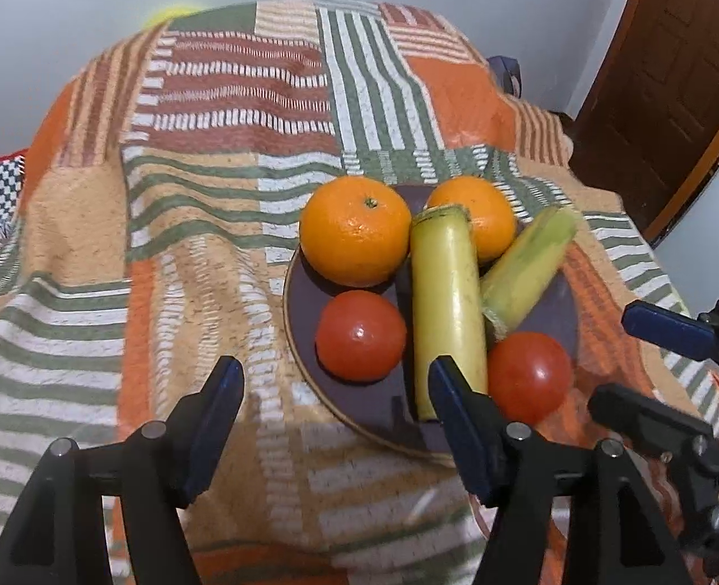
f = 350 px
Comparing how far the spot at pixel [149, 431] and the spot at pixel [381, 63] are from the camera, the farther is the spot at pixel [381, 63].
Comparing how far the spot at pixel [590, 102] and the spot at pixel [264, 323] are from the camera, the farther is the spot at pixel [590, 102].
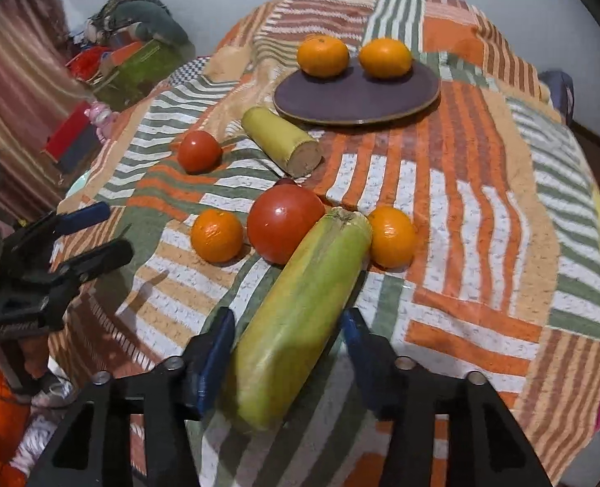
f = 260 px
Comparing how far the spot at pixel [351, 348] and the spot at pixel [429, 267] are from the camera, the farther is the spot at pixel [429, 267].
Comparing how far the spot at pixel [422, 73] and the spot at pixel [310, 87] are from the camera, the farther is the spot at pixel [310, 87].
